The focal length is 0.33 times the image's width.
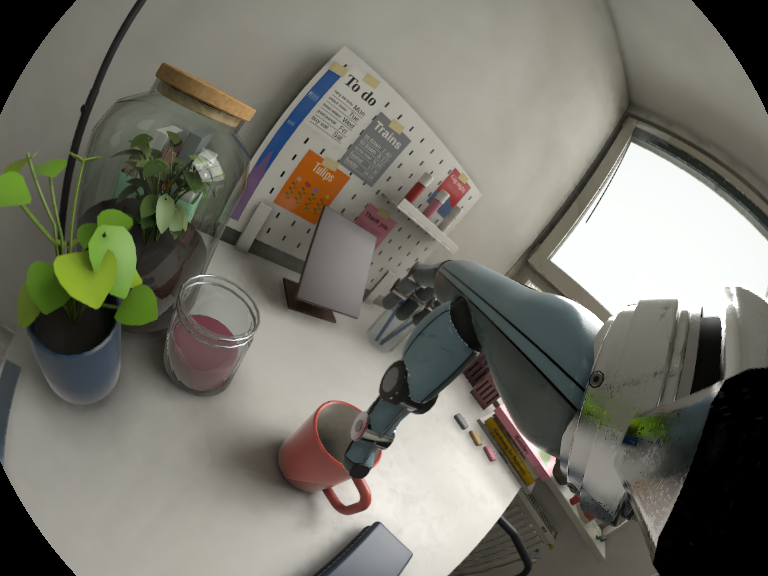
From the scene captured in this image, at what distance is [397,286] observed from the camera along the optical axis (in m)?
0.234

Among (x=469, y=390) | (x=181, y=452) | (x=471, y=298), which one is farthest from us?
(x=469, y=390)

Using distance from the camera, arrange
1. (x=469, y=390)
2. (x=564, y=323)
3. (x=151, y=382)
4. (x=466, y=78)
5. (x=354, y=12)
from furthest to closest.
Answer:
1. (x=469, y=390)
2. (x=466, y=78)
3. (x=354, y=12)
4. (x=151, y=382)
5. (x=564, y=323)

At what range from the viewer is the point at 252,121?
363 mm

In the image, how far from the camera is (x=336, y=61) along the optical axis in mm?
328

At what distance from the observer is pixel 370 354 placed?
1.770 ft

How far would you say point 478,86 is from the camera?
0.473 meters

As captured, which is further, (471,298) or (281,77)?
(281,77)

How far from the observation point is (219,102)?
14.3cm

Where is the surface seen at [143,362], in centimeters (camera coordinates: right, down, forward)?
(-26.2, 8.1, 18.0)

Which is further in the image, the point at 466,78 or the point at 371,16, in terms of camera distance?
the point at 466,78

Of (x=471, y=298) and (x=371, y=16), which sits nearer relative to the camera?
(x=471, y=298)

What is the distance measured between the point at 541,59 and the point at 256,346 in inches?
41.28

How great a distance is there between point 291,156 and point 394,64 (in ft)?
0.969

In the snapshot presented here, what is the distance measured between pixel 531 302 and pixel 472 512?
46.9cm

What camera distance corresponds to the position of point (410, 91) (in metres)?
0.440

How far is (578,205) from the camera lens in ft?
2.905

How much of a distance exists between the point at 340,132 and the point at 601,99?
1.214 m

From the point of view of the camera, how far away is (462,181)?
61.7 centimetres

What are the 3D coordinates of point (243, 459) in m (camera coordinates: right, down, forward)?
(-0.145, 0.177, 0.192)

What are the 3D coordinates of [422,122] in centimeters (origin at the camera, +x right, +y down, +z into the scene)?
(8.5, -36.5, 47.4)

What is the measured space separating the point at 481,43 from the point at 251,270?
0.774 m

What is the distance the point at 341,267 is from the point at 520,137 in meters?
0.683
